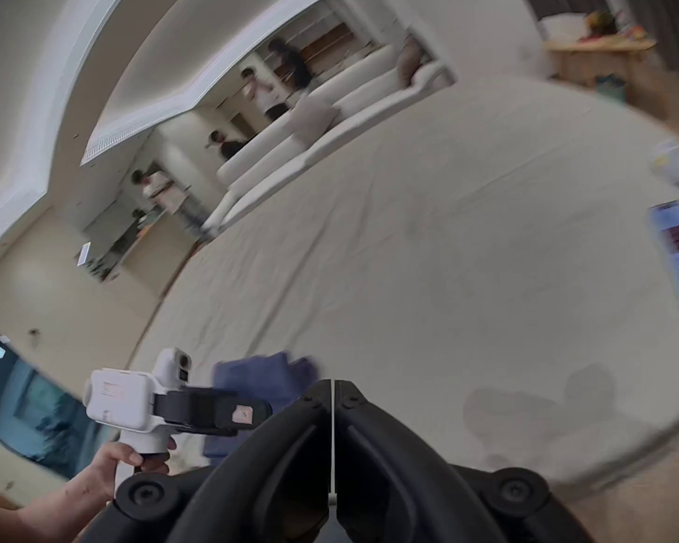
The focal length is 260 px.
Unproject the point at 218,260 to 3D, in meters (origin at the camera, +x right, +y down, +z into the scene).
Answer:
(-0.502, -0.048, 1.028)

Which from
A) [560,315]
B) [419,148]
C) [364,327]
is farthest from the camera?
[419,148]

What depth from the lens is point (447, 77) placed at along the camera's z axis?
1433 mm

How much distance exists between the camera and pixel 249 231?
1.012 meters

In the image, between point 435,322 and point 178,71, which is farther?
point 178,71

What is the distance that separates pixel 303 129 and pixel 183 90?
4.277m

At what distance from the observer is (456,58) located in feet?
4.068

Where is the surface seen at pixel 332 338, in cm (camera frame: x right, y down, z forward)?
(-1.0, 9.6, 37.1)

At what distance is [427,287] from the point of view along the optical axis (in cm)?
32.8

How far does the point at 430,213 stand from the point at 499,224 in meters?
0.127

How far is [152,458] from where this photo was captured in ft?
0.661

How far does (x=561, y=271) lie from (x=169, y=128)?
6.128 m

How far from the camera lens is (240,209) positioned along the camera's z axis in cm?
242.4

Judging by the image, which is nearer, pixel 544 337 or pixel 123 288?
pixel 544 337

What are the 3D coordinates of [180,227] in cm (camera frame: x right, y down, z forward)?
(-300.2, -83.4, 440.7)

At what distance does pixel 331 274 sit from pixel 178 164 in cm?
556.8

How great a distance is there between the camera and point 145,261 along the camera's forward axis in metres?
3.519

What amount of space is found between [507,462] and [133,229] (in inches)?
309.21

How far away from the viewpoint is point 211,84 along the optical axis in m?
4.463

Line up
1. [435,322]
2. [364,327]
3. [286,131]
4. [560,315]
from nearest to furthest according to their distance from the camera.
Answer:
[560,315]
[435,322]
[364,327]
[286,131]

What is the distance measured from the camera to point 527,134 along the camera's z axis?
1.251 ft

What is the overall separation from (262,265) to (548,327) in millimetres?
637

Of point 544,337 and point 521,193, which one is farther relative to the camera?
point 521,193
